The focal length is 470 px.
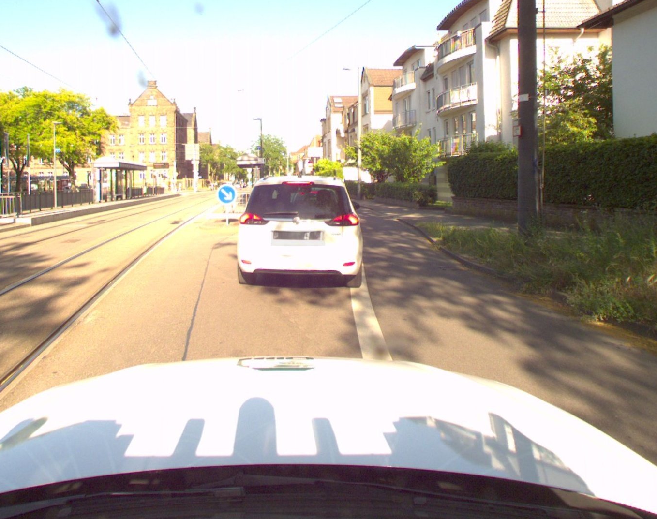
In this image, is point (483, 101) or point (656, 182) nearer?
point (656, 182)

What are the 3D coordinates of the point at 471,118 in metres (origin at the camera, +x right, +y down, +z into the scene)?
(7.98, -7.96, 26.84)

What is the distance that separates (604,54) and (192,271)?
19746 millimetres

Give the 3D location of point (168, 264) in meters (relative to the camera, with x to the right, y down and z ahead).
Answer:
(-3.00, 0.10, 8.53)

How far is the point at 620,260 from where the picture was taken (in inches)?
247

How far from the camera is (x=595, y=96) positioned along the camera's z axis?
1782 cm

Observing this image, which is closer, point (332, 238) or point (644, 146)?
point (332, 238)

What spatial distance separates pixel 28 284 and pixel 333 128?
61.6 meters

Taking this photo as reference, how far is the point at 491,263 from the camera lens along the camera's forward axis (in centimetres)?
865

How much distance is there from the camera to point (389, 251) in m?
10.7

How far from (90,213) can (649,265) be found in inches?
906

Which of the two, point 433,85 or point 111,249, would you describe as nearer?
point 111,249

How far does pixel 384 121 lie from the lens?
49017mm

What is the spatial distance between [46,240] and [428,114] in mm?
28282

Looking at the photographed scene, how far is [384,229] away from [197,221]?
7398 mm

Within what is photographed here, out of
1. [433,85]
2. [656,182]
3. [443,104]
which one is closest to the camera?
[656,182]

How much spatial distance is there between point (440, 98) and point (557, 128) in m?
10.9

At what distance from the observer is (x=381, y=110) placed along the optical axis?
160 feet

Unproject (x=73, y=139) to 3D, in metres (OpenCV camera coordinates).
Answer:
(-28.43, -12.95, 47.70)

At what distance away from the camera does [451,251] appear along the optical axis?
1039 centimetres

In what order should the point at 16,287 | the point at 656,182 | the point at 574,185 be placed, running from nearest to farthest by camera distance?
the point at 16,287 < the point at 656,182 < the point at 574,185

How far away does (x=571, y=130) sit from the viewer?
1728 centimetres

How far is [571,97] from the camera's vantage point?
766 inches
